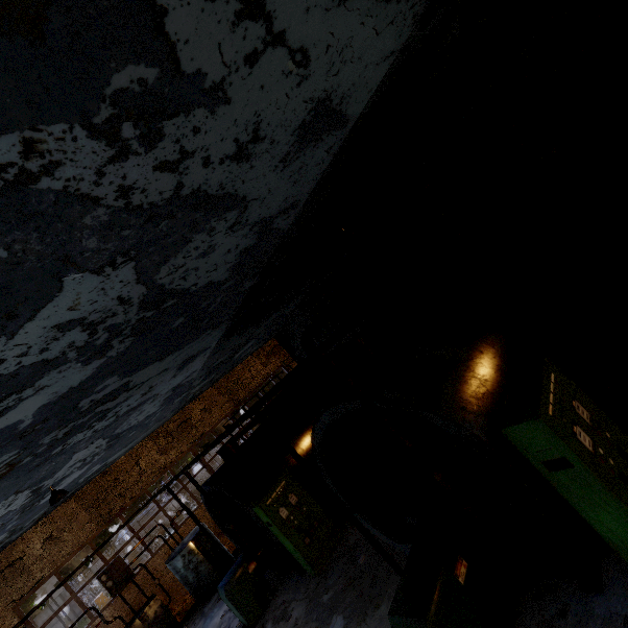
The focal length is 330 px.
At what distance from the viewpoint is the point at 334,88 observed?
177 inches

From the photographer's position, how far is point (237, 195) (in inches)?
187

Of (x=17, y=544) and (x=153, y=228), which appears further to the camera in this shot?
(x=17, y=544)

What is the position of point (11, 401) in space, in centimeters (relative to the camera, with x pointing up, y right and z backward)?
(-121, -421, -452)

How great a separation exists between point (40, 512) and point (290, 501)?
9.65m

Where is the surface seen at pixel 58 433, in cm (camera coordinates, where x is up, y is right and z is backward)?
(-252, -539, -686)

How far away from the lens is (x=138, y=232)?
376 centimetres

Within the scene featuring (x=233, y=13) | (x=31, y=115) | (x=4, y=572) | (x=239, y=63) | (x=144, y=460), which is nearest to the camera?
(x=31, y=115)

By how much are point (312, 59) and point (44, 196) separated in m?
3.02

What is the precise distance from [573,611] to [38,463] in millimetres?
10028

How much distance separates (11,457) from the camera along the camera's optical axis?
601 centimetres

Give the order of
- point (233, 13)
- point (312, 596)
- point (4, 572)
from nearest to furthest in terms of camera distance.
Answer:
point (233, 13)
point (312, 596)
point (4, 572)

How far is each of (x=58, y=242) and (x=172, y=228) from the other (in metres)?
1.37

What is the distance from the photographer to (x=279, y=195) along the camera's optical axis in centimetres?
581

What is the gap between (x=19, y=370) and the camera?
410 cm

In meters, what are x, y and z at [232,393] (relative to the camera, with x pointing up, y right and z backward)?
(-4.83, -4.99, -19.97)

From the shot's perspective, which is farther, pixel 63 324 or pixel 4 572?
pixel 4 572

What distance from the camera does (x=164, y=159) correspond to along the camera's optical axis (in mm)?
3212

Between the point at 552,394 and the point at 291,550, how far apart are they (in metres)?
8.20

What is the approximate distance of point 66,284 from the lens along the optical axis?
353 centimetres

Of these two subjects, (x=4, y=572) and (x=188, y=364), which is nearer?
(x=188, y=364)

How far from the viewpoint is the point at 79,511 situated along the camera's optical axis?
13.7m

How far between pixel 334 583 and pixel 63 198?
31.5 feet
